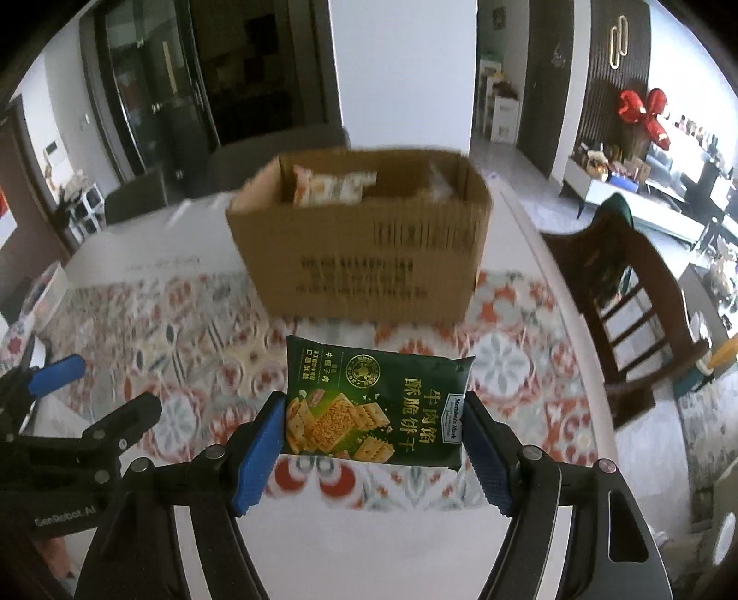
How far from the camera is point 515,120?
2.40 metres

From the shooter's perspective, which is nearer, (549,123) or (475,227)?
(475,227)

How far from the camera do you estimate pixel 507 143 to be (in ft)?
8.80

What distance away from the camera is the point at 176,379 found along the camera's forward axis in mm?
291

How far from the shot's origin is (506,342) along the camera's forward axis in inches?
11.69

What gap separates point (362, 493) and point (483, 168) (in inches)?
106.87

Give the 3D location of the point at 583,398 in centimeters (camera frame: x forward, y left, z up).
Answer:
(24.5, -23.4, -9.0)

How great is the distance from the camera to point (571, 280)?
0.52 metres

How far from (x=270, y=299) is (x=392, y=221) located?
170mm

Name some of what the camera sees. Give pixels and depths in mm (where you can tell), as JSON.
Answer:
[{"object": "green cracker packet", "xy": [369, 401], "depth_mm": 107}, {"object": "dark wooden chair", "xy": [646, 295]}, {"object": "cardboard box", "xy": [364, 249], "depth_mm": 235}, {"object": "counter", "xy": [369, 544], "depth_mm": 186}, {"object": "orange-and-white snack bag", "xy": [334, 184], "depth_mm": 295}]

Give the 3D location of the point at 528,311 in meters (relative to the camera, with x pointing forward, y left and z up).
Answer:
(0.320, -0.195, 0.008)

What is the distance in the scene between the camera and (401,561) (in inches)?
6.84

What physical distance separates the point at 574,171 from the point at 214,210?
7.764ft

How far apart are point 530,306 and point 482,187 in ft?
0.58

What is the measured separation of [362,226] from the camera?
0.22 meters

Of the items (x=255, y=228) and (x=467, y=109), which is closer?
(x=255, y=228)

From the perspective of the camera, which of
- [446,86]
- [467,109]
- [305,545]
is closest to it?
[305,545]

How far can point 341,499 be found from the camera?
21.3cm
